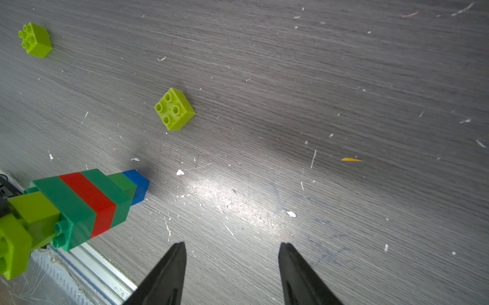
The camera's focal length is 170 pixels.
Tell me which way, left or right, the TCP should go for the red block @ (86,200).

left

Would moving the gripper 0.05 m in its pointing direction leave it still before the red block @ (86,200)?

Yes.

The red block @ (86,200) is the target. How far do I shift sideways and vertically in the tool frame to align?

0.149 m left / 0.026 m down.

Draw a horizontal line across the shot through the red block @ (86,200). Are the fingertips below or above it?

Below.

